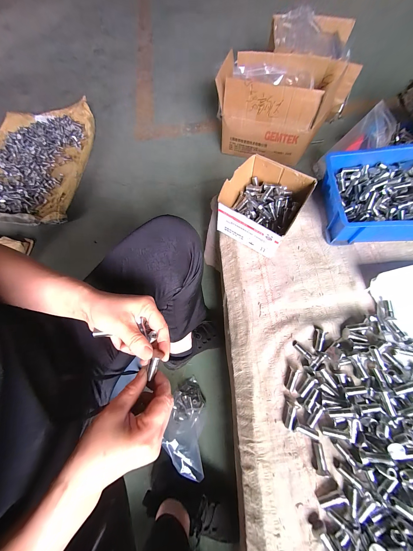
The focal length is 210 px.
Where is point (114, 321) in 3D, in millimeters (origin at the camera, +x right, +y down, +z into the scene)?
(-108, 54, 241)

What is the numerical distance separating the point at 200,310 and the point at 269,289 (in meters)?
0.187

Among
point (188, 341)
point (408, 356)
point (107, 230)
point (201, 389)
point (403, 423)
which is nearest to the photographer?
point (403, 423)

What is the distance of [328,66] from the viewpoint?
805 millimetres

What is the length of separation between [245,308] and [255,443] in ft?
0.657

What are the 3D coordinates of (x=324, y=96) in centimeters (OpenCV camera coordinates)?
(40.9, -61.9, 71.2)

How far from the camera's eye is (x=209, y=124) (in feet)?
3.446

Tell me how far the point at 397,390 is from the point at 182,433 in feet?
1.572

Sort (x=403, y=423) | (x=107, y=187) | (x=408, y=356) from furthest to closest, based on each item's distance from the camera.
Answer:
(x=107, y=187)
(x=408, y=356)
(x=403, y=423)

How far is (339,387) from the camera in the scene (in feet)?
1.033

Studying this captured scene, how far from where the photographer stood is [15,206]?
897 mm

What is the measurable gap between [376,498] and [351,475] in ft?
0.095

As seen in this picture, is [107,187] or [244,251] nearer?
[244,251]

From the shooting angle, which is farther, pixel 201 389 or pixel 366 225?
pixel 201 389

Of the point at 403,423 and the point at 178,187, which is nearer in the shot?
the point at 403,423

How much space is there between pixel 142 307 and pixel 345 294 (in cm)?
35.9

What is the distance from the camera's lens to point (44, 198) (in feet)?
3.019

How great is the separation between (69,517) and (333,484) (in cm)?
31.8

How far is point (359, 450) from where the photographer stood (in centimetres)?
28.8

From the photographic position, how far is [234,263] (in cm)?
41.3

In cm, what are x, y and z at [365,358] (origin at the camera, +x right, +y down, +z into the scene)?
(25.1, 13.1, 32.5)

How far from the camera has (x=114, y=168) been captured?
995mm

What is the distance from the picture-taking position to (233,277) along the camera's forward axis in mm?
406
